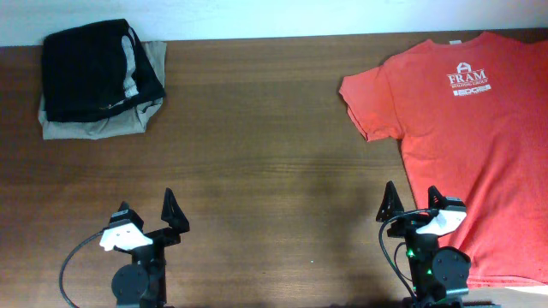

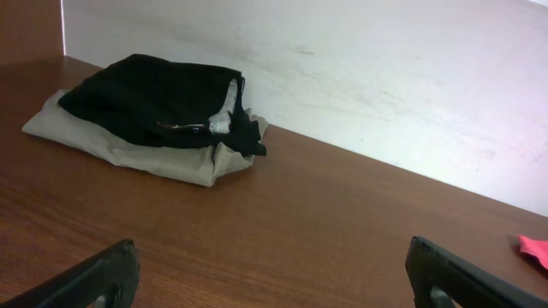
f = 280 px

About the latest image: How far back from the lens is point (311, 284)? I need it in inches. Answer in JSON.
{"value_in": 11.7}
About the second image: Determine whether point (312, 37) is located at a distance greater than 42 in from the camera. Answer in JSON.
{"value": false}
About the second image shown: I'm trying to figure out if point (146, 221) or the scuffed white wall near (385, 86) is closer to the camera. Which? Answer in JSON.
{"value": "point (146, 221)"}
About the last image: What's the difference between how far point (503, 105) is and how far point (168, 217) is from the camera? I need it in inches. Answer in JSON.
{"value_in": 8.8}
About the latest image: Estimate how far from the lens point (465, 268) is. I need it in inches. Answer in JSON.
{"value_in": 2.7}
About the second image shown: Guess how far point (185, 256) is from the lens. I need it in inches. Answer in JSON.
{"value_in": 11.2}
